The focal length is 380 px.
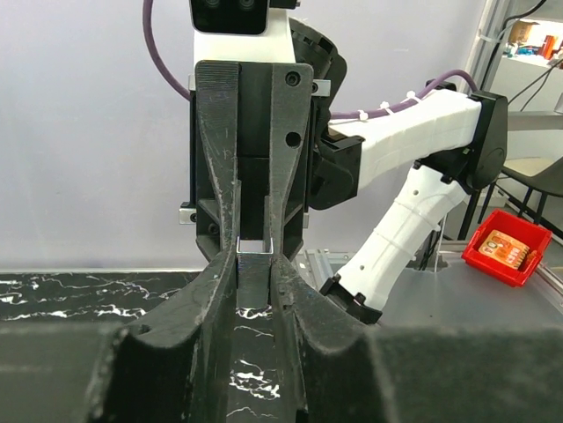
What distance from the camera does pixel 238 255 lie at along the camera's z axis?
142 mm

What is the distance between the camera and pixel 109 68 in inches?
23.26

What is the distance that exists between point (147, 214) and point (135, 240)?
0.225 ft

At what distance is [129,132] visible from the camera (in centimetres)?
64.6

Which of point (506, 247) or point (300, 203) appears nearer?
point (300, 203)

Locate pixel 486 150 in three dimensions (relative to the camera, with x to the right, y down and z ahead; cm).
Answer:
(23.6, -7.0, 45.2)

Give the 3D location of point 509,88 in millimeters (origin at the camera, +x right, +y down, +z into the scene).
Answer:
(1588, -856, 2737)

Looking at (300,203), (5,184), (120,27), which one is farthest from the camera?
(5,184)

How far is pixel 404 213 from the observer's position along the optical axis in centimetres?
50.1

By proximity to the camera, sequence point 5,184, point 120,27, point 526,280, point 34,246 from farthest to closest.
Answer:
point 526,280 → point 34,246 → point 5,184 → point 120,27

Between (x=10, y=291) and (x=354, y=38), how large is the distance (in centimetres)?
75.2

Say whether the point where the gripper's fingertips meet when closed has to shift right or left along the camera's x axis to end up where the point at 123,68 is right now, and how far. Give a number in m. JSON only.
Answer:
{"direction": "left", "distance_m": 0.241}

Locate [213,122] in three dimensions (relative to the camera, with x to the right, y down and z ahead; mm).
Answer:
(-34, -44, 188)

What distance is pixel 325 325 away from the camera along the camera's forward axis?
79 millimetres

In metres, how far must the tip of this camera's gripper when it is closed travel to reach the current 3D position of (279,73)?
0.10

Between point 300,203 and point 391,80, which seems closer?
point 300,203

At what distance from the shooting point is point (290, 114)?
7.58 inches

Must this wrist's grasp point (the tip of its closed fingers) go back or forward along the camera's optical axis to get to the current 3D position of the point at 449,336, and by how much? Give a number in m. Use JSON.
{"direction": "back", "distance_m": 0.114}

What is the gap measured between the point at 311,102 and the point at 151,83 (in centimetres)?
47.6

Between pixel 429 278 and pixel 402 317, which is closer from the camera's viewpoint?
pixel 402 317

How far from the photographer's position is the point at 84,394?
0.03 m

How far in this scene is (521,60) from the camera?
9.382 ft

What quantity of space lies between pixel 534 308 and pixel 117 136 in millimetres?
833

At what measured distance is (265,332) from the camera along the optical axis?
0.64m

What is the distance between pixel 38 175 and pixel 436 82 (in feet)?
2.19

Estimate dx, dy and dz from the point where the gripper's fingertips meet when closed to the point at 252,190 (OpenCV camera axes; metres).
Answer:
(-0.004, -0.030, 0.060)

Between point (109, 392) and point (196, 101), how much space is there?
0.18 metres
